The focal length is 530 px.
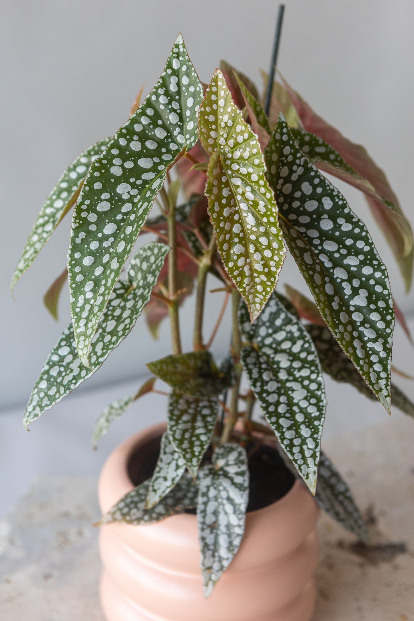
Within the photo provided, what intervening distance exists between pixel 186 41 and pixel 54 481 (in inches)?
39.8

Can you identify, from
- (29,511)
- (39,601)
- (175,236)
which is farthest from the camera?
(29,511)

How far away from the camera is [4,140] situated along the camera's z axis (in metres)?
1.08

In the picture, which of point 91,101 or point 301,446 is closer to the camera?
point 301,446

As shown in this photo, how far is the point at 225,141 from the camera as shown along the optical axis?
1.48 feet

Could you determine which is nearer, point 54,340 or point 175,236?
point 175,236

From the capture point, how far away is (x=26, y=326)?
1.31 metres

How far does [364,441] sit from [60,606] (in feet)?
2.59

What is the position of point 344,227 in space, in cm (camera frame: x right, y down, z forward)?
(13, -8, 48)

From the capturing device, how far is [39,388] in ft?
1.76

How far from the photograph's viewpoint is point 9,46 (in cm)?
100

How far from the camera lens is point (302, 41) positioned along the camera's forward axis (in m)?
1.28

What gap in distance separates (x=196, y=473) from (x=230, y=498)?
0.36ft

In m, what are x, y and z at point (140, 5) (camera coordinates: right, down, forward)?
(-0.13, -0.62, 1.07)

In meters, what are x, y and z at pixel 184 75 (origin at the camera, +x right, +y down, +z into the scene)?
(-0.02, -0.22, 0.48)

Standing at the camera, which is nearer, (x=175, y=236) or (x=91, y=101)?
(x=175, y=236)

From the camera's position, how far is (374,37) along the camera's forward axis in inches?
53.6

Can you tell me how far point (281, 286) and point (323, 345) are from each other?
35.2 inches

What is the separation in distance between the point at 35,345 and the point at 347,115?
104cm

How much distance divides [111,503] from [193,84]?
0.56 meters

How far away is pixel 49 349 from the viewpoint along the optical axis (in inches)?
52.9

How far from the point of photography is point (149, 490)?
66 cm

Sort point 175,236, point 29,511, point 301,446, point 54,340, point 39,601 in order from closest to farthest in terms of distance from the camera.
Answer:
point 301,446
point 175,236
point 39,601
point 29,511
point 54,340
